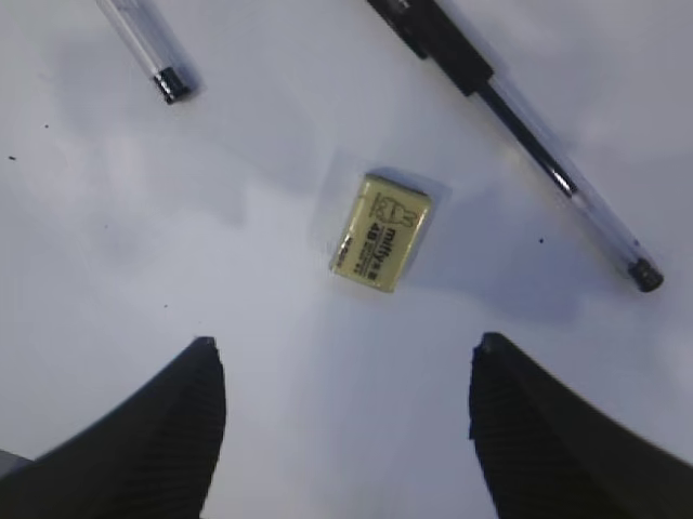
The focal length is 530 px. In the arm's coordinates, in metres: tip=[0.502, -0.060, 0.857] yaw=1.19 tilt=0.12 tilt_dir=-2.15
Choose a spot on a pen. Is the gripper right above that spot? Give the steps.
Pen: at (128, 16)
Going straight down, the gripper lands at: (358, 261)
Gap right in the image ≈ -0.071 m
Gap up in the image ≈ 0.069 m
Image right, in the arm's axes = (cos(yaw), sin(yaw)) = (cos(1.19), sin(1.19)) = (0.372, 0.928)
Image up, in the arm's axes = (-sin(yaw), cos(yaw)) = (-0.928, 0.372)
Move = gap right · image right + gap up · image up = -0.071 · (0.372, 0.928) + 0.069 · (-0.928, 0.372) = (-0.090, -0.040) m
Target = tip + move = (0.502, -0.060) + (-0.090, -0.040) = (0.412, -0.100) m
Distance to move = √((-0.090)² + (-0.040)²) = 0.098 m
Lined up (within 0.02 m)? 0.098 ≥ 0.02, so no
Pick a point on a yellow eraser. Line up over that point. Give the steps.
Yellow eraser: at (391, 211)
Going straight down, the gripper lands at: (358, 261)
Gap right in the image ≈ 0.009 m
Gap up in the image ≈ 0.015 m
Image right, in the arm's axes = (cos(yaw), sin(yaw)) = (cos(1.19), sin(1.19)) = (0.372, 0.928)
Image up, in the arm's axes = (-sin(yaw), cos(yaw)) = (-0.928, 0.372)
Move = gap right · image right + gap up · image up = 0.009 · (0.372, 0.928) + 0.015 · (-0.928, 0.372) = (-0.011, 0.014) m
Target = tip + move = (0.502, -0.060) + (-0.011, 0.014) = (0.491, -0.046) m
Distance to move = √((-0.011)² + 0.014²) = 0.018 m
Lined up before moving (within 0.02 m)? 0.018 < 0.02, so yes
